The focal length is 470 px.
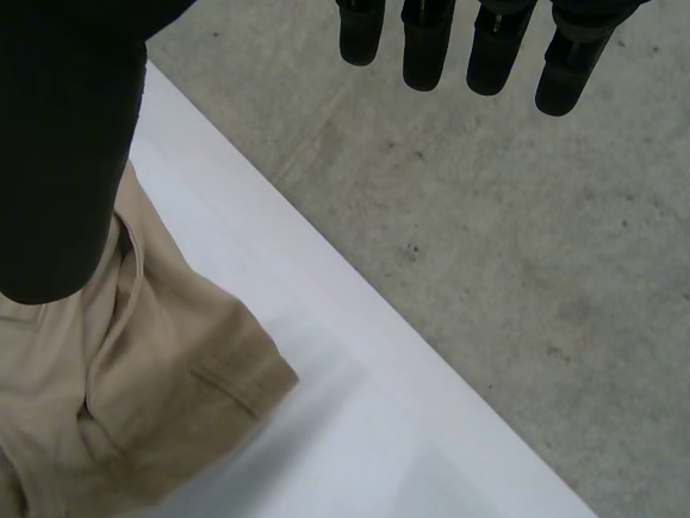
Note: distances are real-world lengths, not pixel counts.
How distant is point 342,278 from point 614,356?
32.0cm

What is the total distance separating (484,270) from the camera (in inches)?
22.54

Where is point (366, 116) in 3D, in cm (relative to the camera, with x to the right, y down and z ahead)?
(2.8, -18.4, 60.4)

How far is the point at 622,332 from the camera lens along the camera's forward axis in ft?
1.707

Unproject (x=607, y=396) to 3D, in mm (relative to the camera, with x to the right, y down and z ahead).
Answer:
(298, 157, 535)

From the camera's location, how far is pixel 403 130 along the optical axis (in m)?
0.588

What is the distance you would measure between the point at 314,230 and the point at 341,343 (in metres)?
0.216

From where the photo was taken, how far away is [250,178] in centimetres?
62.5

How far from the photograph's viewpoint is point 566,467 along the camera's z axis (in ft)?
1.839

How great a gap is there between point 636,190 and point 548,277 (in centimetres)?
12.9

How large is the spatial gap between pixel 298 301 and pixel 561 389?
0.332 meters

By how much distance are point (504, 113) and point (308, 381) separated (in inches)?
14.76

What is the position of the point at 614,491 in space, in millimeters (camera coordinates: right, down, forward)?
(312, 269, 545)

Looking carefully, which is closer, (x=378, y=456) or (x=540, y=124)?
(x=378, y=456)

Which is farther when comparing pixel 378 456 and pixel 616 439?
pixel 616 439

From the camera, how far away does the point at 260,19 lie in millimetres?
641

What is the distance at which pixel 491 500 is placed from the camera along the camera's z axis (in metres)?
0.423

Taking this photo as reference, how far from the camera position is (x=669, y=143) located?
1.576 ft

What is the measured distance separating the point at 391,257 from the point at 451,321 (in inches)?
4.39

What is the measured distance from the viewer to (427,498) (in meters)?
0.370
